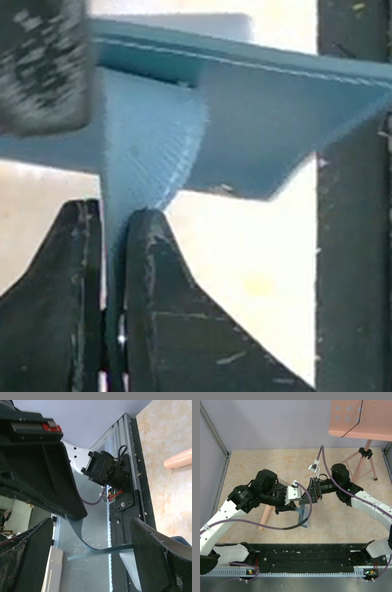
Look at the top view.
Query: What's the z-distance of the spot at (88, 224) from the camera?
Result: 13.2 centimeters
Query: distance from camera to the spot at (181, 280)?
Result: 10.8 centimeters
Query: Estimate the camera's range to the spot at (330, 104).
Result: 16.3 centimeters
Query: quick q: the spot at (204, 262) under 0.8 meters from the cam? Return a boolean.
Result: true
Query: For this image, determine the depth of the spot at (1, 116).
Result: 10.9 centimeters
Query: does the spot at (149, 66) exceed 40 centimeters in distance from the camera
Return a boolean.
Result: false
